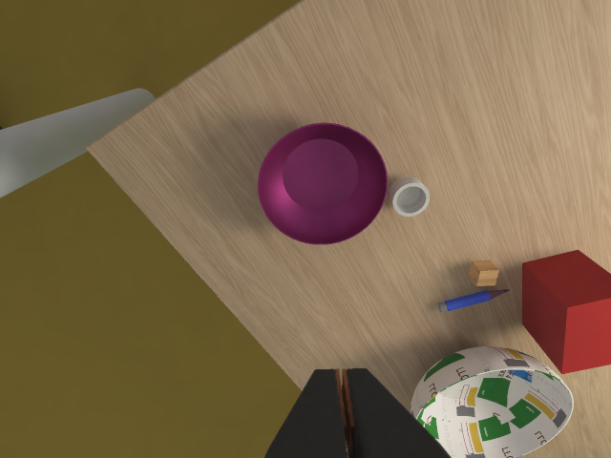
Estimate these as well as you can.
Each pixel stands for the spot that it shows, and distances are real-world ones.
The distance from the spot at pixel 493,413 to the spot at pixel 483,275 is 31cm.
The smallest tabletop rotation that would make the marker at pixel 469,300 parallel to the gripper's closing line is 17°.
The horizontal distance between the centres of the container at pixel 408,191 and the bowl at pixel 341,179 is 11cm.
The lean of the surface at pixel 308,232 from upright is 28°.
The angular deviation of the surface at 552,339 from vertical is 0°.
